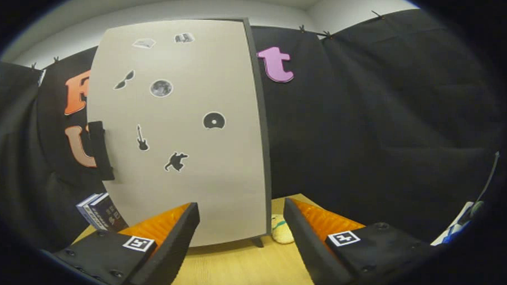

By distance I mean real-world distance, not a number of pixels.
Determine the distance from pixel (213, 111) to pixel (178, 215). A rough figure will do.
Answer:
It comes to 187 millimetres.
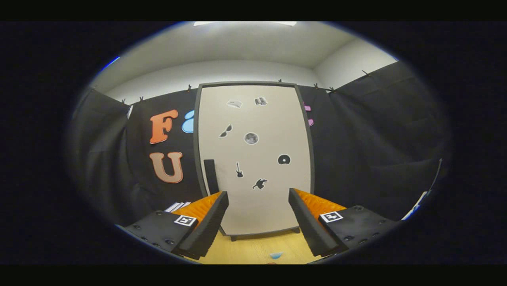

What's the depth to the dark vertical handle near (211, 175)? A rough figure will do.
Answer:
354 millimetres or so.
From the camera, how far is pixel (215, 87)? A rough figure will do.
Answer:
It's about 407 millimetres away.
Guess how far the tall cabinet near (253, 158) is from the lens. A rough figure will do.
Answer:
405 millimetres from the camera.
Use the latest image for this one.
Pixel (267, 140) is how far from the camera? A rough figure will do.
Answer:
Maybe 416 millimetres.
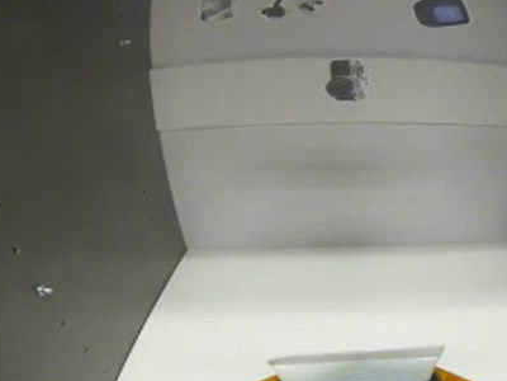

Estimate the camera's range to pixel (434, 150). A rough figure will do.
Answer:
The depth is 170 millimetres.
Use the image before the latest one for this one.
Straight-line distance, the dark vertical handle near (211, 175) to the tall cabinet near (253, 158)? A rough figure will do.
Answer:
About 143 millimetres apart.
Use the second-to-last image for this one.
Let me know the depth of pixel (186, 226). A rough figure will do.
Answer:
65 millimetres or so.
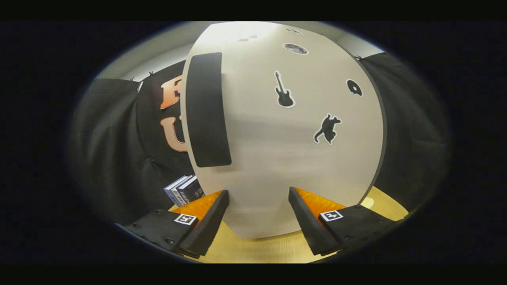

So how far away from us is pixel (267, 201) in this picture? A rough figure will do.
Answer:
159 millimetres or so.
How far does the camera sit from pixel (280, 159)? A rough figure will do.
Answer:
Roughly 146 millimetres from the viewpoint.
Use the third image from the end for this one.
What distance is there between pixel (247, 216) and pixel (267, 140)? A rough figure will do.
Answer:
About 313 millimetres.
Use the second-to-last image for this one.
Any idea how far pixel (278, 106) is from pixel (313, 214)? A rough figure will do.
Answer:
Roughly 59 millimetres.
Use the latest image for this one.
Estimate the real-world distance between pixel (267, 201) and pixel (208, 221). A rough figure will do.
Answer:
Around 98 millimetres.
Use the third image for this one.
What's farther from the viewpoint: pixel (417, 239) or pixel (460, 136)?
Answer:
Pixel (417, 239), it's more distant.
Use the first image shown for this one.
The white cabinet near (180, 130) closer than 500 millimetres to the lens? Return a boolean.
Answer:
true
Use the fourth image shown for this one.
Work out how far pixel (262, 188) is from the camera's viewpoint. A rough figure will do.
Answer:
Somewhere near 153 millimetres.
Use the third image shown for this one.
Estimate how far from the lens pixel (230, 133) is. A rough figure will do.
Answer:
183 millimetres or so.
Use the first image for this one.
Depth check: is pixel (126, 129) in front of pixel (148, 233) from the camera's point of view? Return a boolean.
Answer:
false
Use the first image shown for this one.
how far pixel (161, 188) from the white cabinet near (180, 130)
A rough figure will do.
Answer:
109 millimetres or so.
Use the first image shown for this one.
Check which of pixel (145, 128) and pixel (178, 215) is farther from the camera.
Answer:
Pixel (145, 128) is the farther one.
